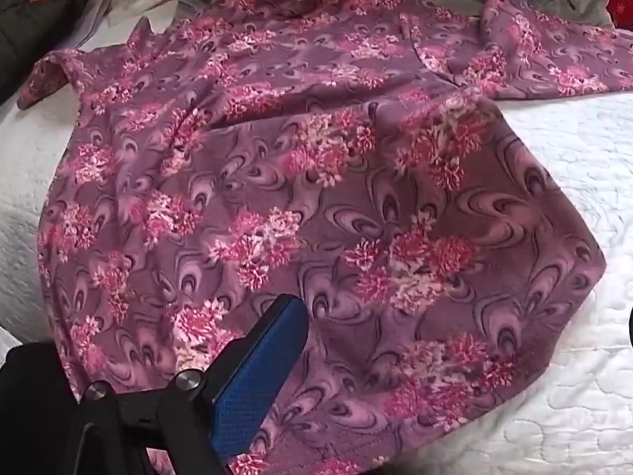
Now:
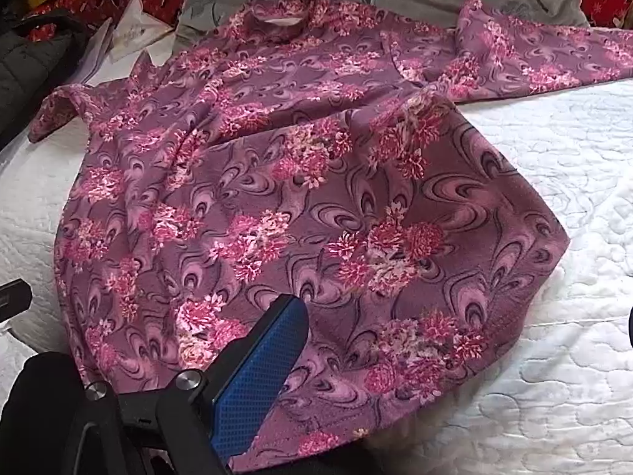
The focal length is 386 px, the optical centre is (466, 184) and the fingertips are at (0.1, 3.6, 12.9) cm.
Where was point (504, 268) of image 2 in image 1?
[541, 293]
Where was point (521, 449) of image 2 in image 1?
[540, 473]
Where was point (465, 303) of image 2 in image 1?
[498, 328]
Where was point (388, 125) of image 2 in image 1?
[421, 127]
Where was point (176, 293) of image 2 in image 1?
[172, 298]
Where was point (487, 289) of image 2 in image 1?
[522, 314]
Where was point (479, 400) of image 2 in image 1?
[504, 427]
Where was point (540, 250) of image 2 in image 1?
[579, 276]
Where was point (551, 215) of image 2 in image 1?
[592, 240]
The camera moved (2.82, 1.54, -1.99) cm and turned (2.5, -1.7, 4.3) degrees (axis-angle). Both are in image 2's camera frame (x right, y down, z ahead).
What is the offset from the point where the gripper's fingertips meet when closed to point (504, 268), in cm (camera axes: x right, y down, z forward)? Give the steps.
Same point in image 1: (541, 293)
Lens distortion: small
Without the rotation = (541, 293) rotated by (-2.5, 1.7, -4.3) degrees = (563, 306)
Disparity in x = 563 − 504 = 59 px
Pixels from centre = 563 − 466 = 97 px
Depth = (focal length × move right − pixels from centre × move ahead) ÷ disparity = (386 × 2.82 − 97 × (-1.99)) ÷ 59 = (1088.52 − (-193.03)) ÷ 59 = 1281.55 ÷ 59 = 21.7 cm
Right of the camera ≈ 2.2 cm
Down from the camera ≈ 4.9 cm
From the fingertips = (right, down, depth) − fingertips = (2.2, 4.9, 21.7) − (0.1, 3.6, 12.9) = (2.1, 1.3, 8.8) cm
Is that point where the fingertips would close? no
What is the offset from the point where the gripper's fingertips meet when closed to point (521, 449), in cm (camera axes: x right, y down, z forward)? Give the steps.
Same point in image 1: (540, 473)
Lens distortion: too large to triangulate
Depth ≈ 18.3 cm
Right of the camera ≈ 3.2 cm
Down from the camera ≈ 15.4 cm
From the fingertips = (right, down, depth) − fingertips = (3.2, 15.4, 18.3) − (0.1, 3.6, 12.9) = (3.1, 11.8, 5.4) cm
Is that point where the fingertips would close? no
